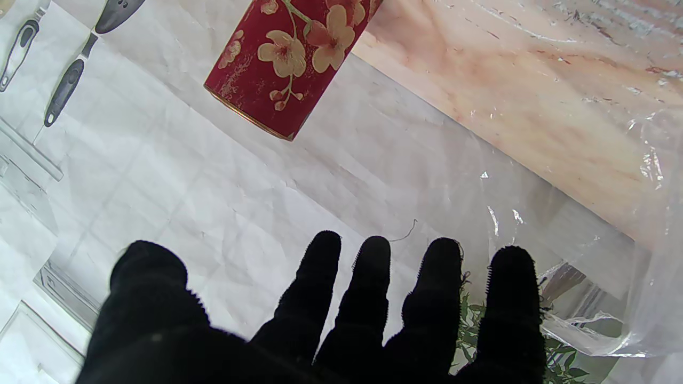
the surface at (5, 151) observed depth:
0.54 m
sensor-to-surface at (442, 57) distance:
0.32 m
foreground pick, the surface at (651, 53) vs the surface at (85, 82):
The surface at (651, 53)
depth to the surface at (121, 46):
0.51 m
